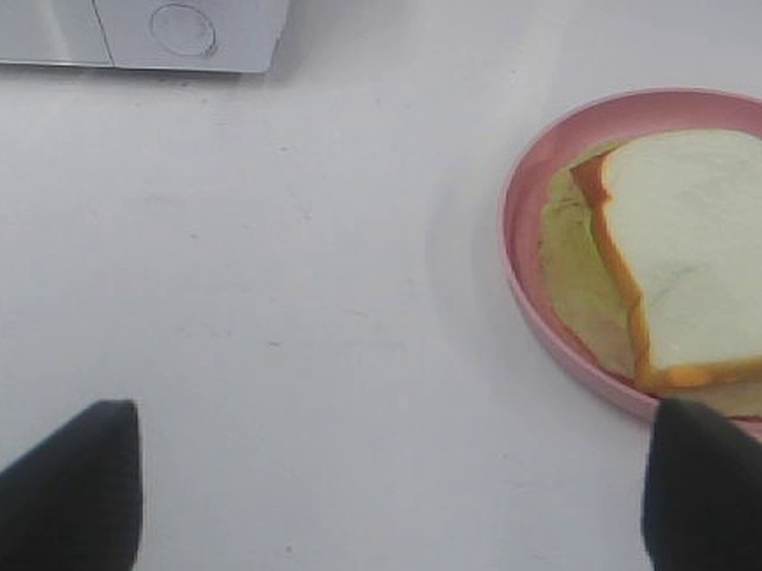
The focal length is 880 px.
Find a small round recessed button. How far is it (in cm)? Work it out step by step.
Location: (182, 30)
Endpoints: (150, 29), (214, 29)
Size in pixels = 214 - 150 = 64 px
True size ≈ 3.6 cm
Distance from the camera = focal length * true size / size in pixels = 880 * 3.6 / 64 = 49.5 cm
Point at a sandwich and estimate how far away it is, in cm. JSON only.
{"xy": [701, 268], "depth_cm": 38.1}
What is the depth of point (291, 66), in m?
0.549
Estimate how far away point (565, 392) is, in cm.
39.9
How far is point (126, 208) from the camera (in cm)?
47.2
